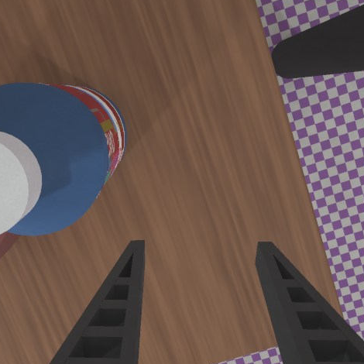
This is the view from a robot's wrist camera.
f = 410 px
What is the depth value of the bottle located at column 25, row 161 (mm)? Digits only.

116

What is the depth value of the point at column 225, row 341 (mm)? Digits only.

288

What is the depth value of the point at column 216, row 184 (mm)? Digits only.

264

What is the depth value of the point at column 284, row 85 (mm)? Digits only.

970

